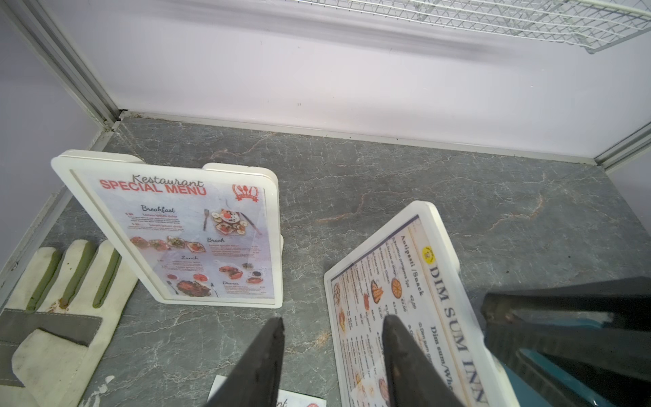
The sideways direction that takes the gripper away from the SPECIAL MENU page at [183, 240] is right.
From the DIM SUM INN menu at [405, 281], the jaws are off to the left as seen in the photo.
